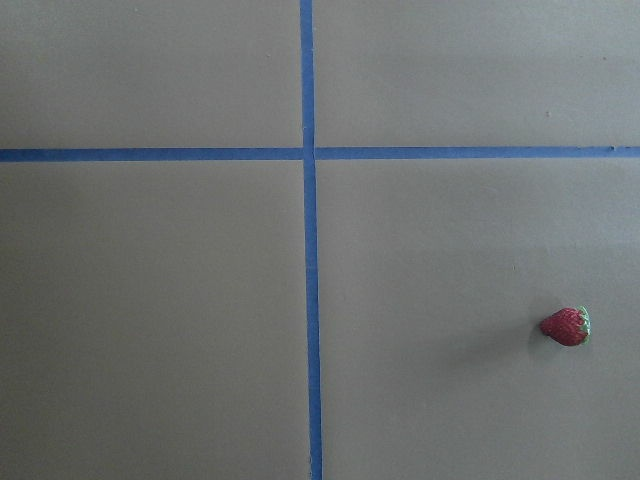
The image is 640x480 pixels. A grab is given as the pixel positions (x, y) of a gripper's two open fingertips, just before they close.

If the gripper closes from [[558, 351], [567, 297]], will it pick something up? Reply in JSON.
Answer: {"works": true}

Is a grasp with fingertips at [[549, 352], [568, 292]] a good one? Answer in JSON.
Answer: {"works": true}

